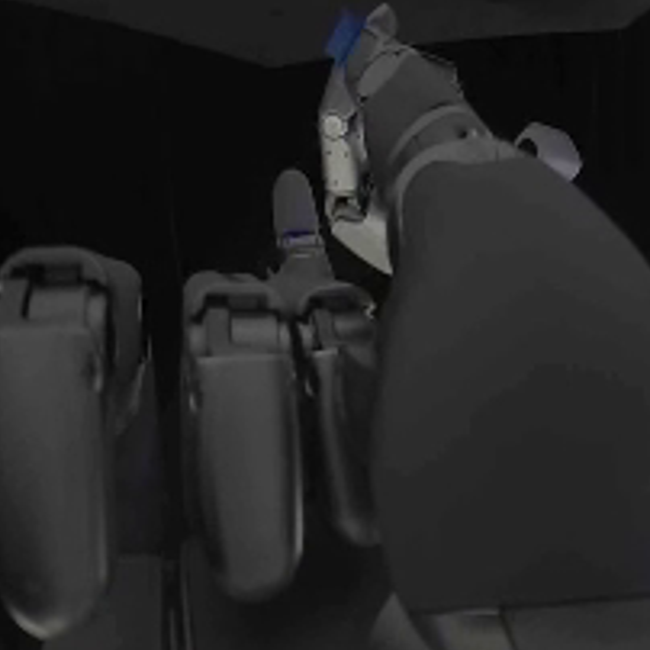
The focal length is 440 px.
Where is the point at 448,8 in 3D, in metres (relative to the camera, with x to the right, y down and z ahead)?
(0.131, -0.280, 0.408)

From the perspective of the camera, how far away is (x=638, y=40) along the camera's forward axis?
0.94m

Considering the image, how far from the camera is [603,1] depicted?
352mm

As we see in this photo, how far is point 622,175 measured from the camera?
3.450 ft

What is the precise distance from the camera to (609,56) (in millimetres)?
975

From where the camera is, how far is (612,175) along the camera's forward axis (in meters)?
1.06

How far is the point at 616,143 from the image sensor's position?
1041mm

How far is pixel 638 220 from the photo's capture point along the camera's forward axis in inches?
41.38

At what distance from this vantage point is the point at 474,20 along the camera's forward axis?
454mm

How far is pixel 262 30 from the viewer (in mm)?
456
